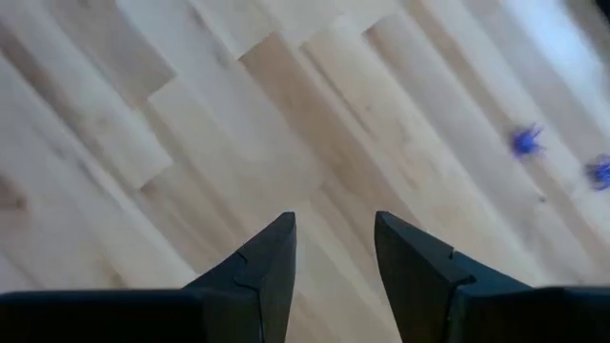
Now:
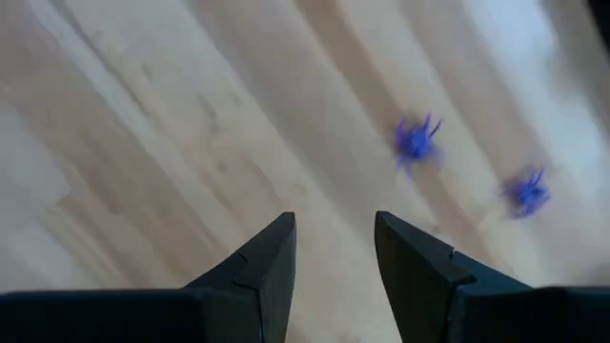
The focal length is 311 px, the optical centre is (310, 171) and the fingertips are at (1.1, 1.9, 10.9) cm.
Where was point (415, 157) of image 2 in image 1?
[525, 152]
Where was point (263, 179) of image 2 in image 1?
[433, 169]
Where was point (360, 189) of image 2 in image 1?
[491, 174]
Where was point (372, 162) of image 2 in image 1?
[497, 157]
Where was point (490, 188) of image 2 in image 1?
[576, 170]
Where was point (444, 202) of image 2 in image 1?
[546, 181]
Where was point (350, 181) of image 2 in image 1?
[485, 170]
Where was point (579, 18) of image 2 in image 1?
out of view
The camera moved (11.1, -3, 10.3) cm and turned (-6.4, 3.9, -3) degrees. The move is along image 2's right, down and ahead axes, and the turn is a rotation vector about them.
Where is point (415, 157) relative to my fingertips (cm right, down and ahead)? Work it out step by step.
Match in image 1: (525, 152)
Lens distortion: small
With the camera's turn undone = (525, 152) rotated by (6.4, -3.9, 3) degrees = (499, 129)
Parallax in x = 499 - 415 = 84 px
Pixels from centre = 499 - 310 = 189 px
Depth = (focal length * move right - pixels from centre * move ahead) / parallax = (311 * 11.1 - 189 * 10.3) / 84 = (3452.1 - 1946.7) / 84 = 1505.4 / 84 = 17.9 cm
Right of the camera = (x - centre x) * depth / focal length = (415 - 310) * 17.9 / 311 = 6.0 cm
Down from the camera = (y - centre y) * depth / focal length = (157 - 171) * 17.9 / 311 = -0.8 cm
Offset = (right, down, depth) - fingertips = (6.0, -0.8, 17.9) - (1.1, 1.9, 10.9) = (4.9, -2.7, 7.0) cm
Would closing now pinch that exact spot? no
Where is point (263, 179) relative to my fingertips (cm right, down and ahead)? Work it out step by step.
Match in image 1: (433, 169)
Lens distortion: small
With the camera's turn undone = (433, 169) rotated by (6.4, -3.9, 3) degrees = (411, 140)
Parallax in x = 411 - 263 = 148 px
Pixels from centre = 411 - 310 = 101 px
Depth = (focal length * move right - pixels from centre * move ahead) / parallax = (311 * 11.1 - 101 * 10.3) / 148 = (3452.1 - 1040.3) / 148 = 2411.8 / 148 = 16.3 cm
Right of the camera = (x - centre x) * depth / focal length = (263 - 310) * 16.3 / 311 = -2.5 cm
Down from the camera = (y - centre y) * depth / focal length = (179 - 171) * 16.3 / 311 = 0.4 cm
Offset = (right, down, depth) - fingertips = (-2.5, 0.4, 16.3) - (1.1, 1.9, 10.9) = (-3.6, -1.5, 5.4) cm
Would closing now pinch that exact spot? no
